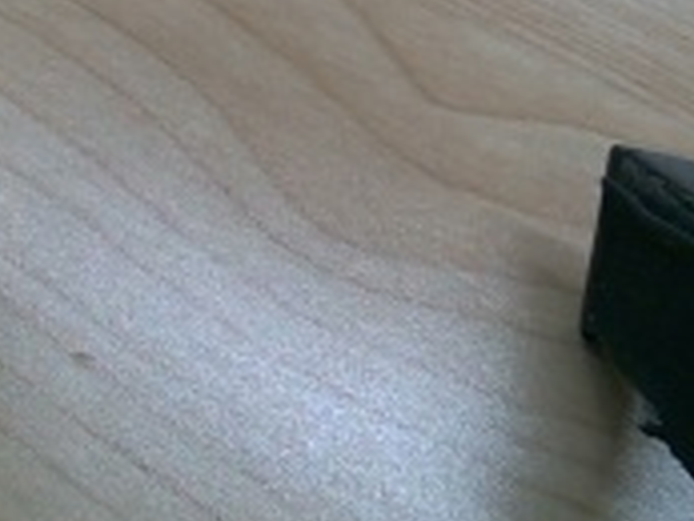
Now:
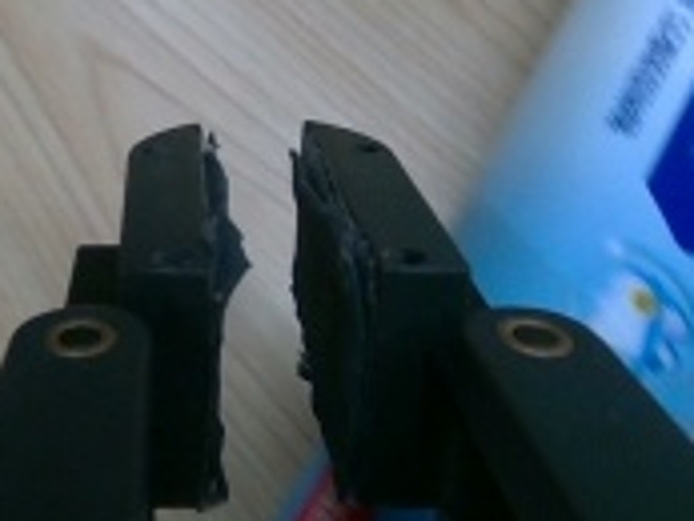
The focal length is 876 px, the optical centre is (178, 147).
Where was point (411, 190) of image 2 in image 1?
on the gripper
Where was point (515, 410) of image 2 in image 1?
on the gripper
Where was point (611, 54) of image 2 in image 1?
out of view
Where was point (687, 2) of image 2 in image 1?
out of view
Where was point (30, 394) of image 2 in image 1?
on the gripper
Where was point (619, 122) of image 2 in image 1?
out of view
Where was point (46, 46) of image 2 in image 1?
out of view
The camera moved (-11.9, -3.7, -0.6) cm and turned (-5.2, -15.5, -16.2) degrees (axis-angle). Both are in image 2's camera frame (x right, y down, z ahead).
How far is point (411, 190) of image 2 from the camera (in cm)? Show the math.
In image 1: it moves with the camera, so can't triangulate
Estimated depth ≈ 8.7 cm
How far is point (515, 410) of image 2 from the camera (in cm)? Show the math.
In image 1: it moves with the camera, so can't triangulate
Estimated depth ≈ 6.1 cm
